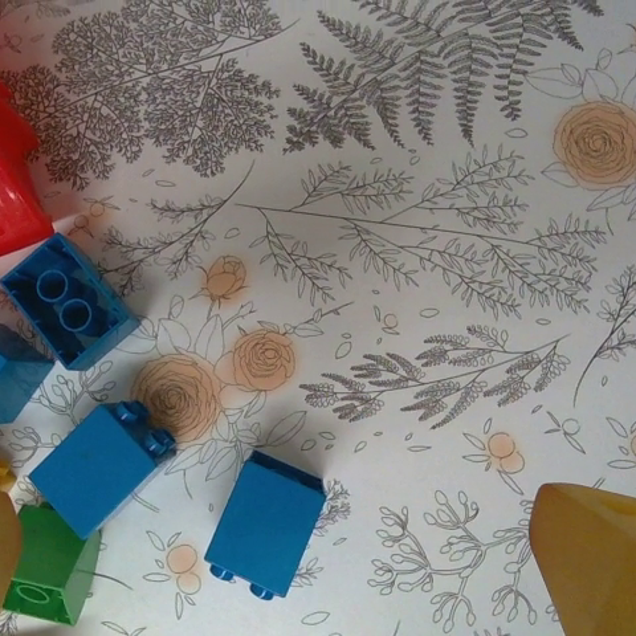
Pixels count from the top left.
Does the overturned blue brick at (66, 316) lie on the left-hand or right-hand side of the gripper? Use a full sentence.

From the hand's current position, the overturned blue brick at (66, 316) is to the left.

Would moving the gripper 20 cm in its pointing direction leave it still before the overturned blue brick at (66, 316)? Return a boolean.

False

